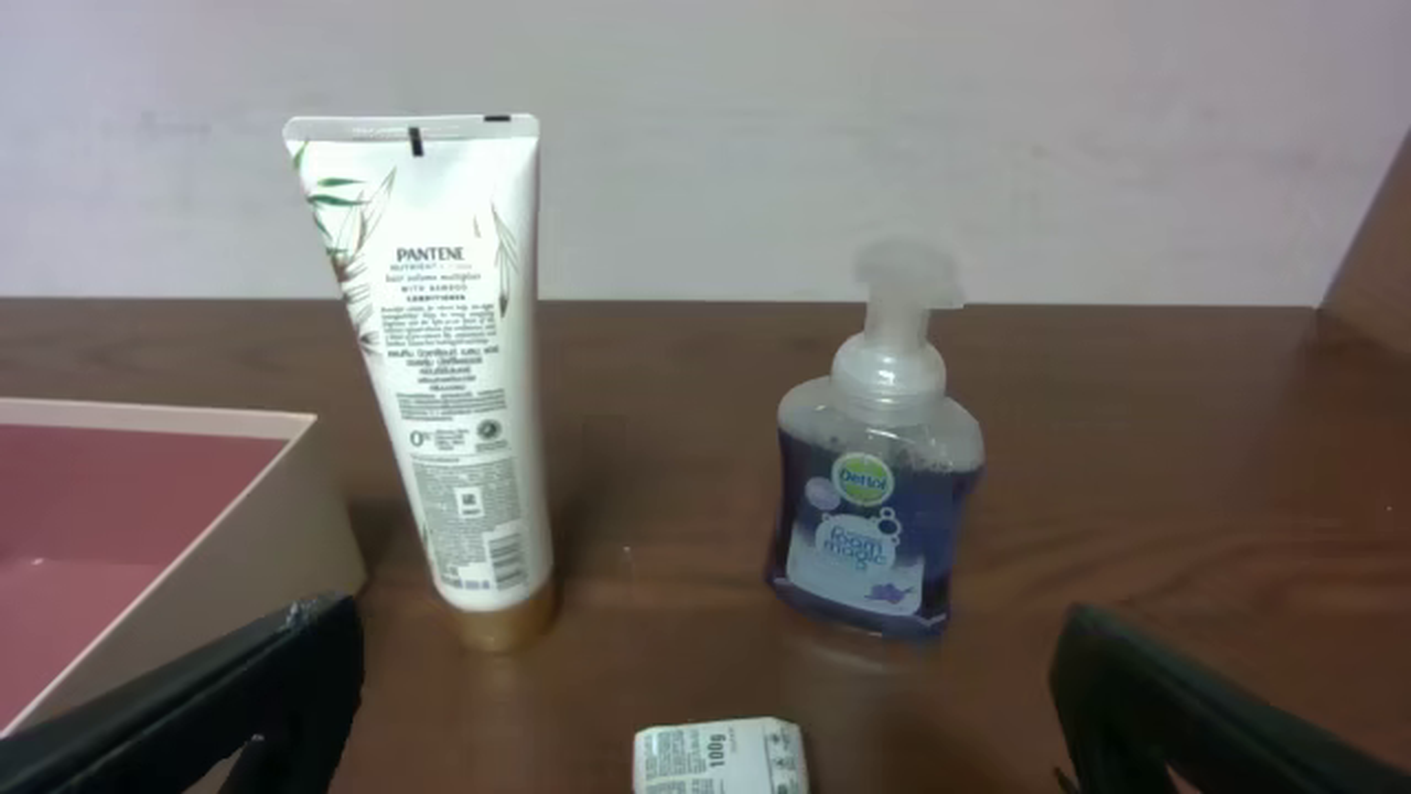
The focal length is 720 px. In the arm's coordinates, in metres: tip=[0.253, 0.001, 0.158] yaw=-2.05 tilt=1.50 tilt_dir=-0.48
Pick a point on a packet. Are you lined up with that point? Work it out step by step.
Packet: pixel (719, 762)
Spot straight below the gripper: below the image
Error right in the image ≈ 0.002 m
Error up in the image ≈ 0.077 m
Image right, in the arm's axes = (cos(yaw), sin(yaw)) = (cos(-2.05), sin(-2.05)) = (-0.461, -0.887)
Image up, in the arm's axes = (-sin(yaw), cos(yaw)) = (0.887, -0.461)
Move = error right * image right + error up * image up = 0.002 * (-0.461, -0.887) + 0.077 * (0.887, -0.461) = (0.067, -0.037) m
New position = tip + move = (0.253, 0.001) + (0.067, -0.037) = (0.320, -0.036) m
Length of the move = sqrt(0.067^2 + (-0.037)^2) = 0.077 m
Lined up (within 0.02 m)? 0.077 >= 0.02, so no
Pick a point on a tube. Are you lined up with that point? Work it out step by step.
Tube: pixel (448, 376)
Spot straight below the gripper: below the image
Error right in the image ≈ -0.087 m
Error up in the image ≈ 0.148 m
Image right, in the arm's axes = (cos(yaw), sin(yaw)) = (cos(-2.05), sin(-2.05)) = (-0.461, -0.887)
Image up, in the arm's axes = (-sin(yaw), cos(yaw)) = (0.887, -0.461)
Move = error right * image right + error up * image up = -0.087 * (-0.461, -0.887) + 0.148 * (0.887, -0.461) = (0.171, 0.009) m
New position = tip + move = (0.253, 0.001) + (0.171, 0.009) = (0.424, 0.010) m
Length of the move = sqrt(0.171^2 + 0.009^2) = 0.171 m
Lined up (within 0.02 m)? 0.171 >= 0.02, so no
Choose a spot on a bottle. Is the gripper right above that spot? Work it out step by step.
Bottle: pixel (878, 495)
Spot straight below the gripper: below the image
Error right in the image ≈ 0.066 m
Error up in the image ≈ 0.157 m
Image right, in the arm's axes = (cos(yaw), sin(yaw)) = (cos(-2.05), sin(-2.05)) = (-0.461, -0.887)
Image up, in the arm's axes = (-sin(yaw), cos(yaw)) = (0.887, -0.461)
Move = error right * image right + error up * image up = 0.066 * (-0.461, -0.887) + 0.157 * (0.887, -0.461) = (0.109, -0.131) m
New position = tip + move = (0.253, 0.001) + (0.109, -0.131) = (0.362, -0.130) m
Length of the move = sqrt(0.109^2 + (-0.131)^2) = 0.170 m
Lined up (within 0.02 m)? 0.170 >= 0.02, so no
